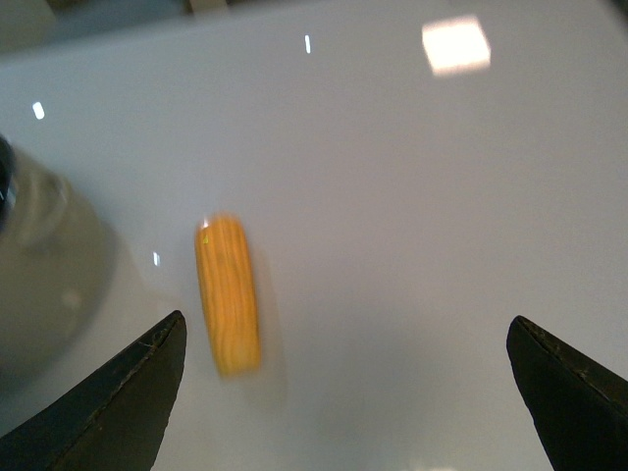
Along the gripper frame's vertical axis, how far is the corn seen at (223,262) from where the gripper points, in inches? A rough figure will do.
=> Down by 5in.
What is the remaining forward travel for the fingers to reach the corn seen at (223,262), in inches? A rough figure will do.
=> About 9in.
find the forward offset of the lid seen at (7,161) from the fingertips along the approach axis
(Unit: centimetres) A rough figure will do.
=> About 25cm.
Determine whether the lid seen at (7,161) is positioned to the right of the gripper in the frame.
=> Nope.
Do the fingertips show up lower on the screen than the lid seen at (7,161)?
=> Yep.
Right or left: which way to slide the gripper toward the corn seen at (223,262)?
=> Left.
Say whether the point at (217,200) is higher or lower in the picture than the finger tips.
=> Higher.
